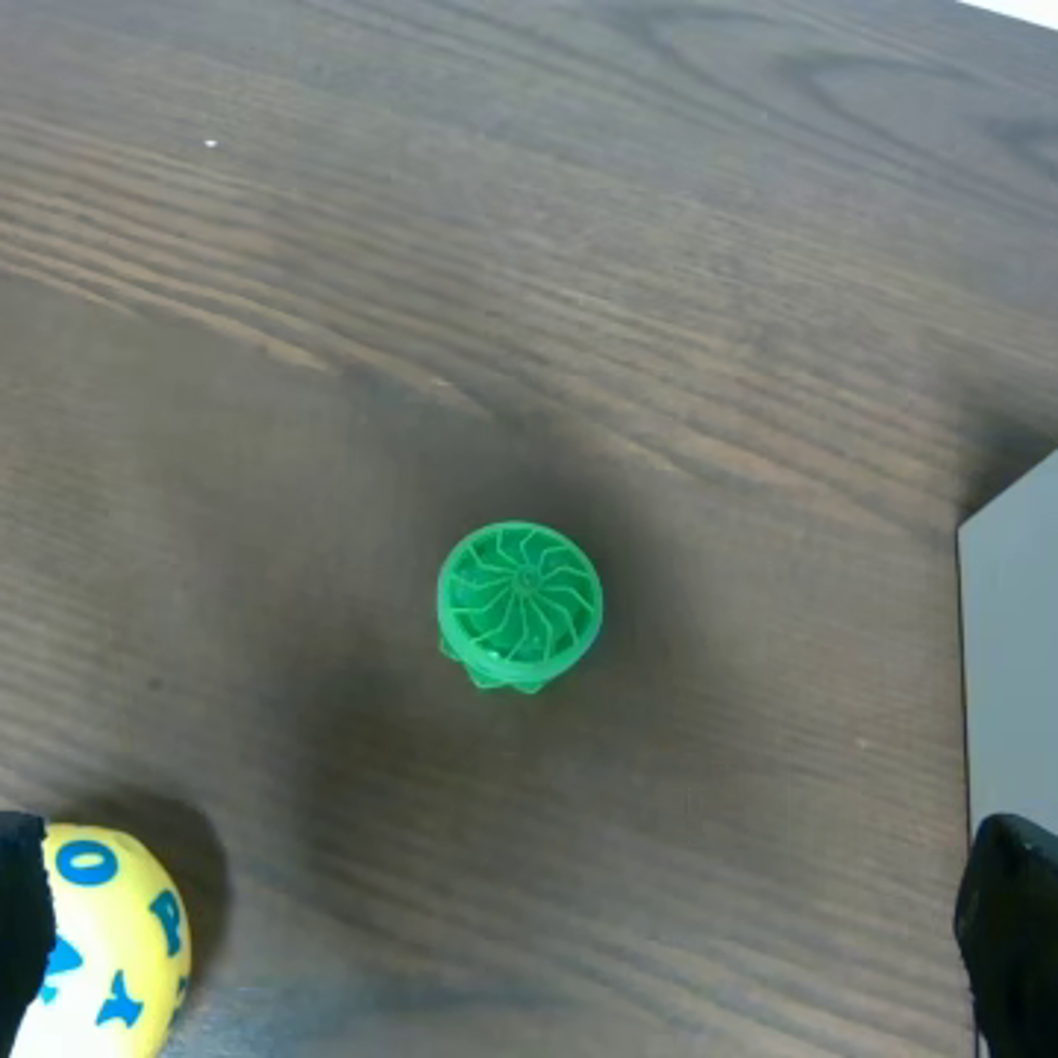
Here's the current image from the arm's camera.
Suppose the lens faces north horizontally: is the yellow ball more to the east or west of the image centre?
west
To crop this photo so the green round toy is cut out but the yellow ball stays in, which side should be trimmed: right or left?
right
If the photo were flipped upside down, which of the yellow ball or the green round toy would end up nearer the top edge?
the yellow ball
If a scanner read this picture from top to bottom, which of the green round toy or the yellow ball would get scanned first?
the green round toy
